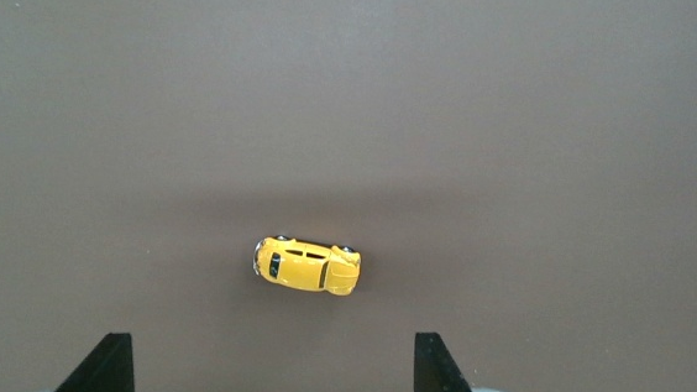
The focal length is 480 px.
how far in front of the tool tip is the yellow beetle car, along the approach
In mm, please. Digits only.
309
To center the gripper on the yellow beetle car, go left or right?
right
